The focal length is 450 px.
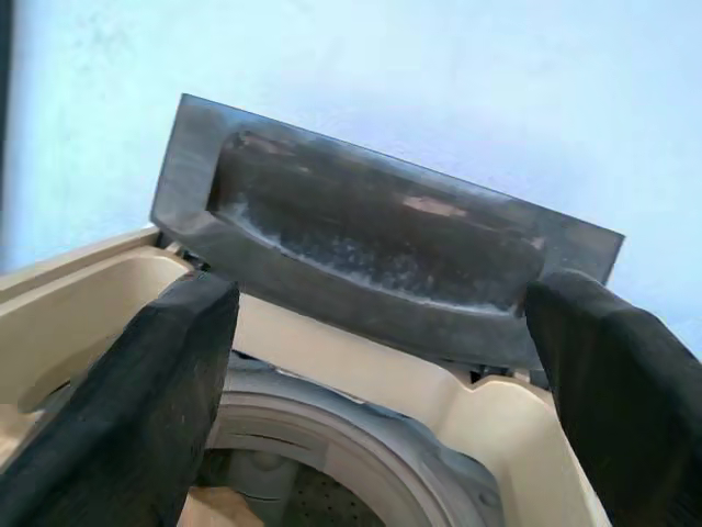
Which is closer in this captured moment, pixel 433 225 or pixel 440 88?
pixel 433 225

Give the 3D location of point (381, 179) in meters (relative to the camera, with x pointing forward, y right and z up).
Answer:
(0.415, 0.028, 0.072)

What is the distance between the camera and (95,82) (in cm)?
62.0

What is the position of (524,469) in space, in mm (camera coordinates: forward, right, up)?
(386, 151, -184)

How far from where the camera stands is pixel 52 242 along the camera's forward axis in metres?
0.706

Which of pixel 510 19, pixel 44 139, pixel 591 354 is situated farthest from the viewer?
pixel 44 139

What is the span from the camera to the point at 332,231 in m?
0.440

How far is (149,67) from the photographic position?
0.604 meters

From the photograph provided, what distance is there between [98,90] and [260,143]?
0.352 metres

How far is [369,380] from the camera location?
0.464 meters

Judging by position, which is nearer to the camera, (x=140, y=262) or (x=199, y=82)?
(x=140, y=262)

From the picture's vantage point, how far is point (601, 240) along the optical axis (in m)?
0.394

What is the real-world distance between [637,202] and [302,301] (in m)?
0.440

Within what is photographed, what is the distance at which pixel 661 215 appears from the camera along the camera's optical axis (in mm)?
558

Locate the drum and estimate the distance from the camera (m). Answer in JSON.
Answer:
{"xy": [361, 462], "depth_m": 0.497}

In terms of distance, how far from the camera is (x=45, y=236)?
70.4 cm

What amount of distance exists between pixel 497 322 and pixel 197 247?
0.299 metres

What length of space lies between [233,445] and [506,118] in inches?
20.11
